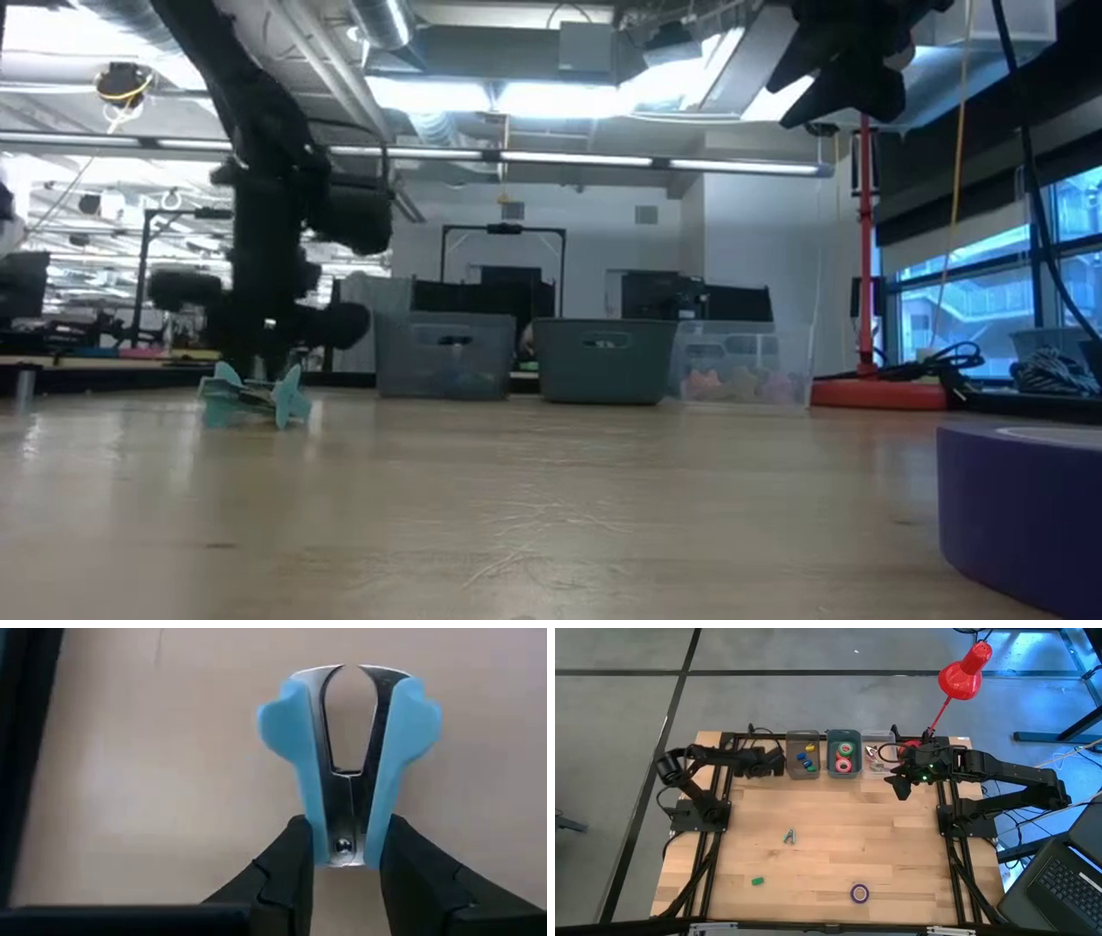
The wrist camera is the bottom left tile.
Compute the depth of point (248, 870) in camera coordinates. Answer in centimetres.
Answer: Roughly 7.4 cm
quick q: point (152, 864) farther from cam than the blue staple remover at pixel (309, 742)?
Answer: Yep
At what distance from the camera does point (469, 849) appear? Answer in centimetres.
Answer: Roughly 10.0 cm
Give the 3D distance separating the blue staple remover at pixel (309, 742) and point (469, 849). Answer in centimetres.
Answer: Roughly 5.4 cm
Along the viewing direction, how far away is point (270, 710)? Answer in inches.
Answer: Roughly 3.7 in
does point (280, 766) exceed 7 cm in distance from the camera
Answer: Yep
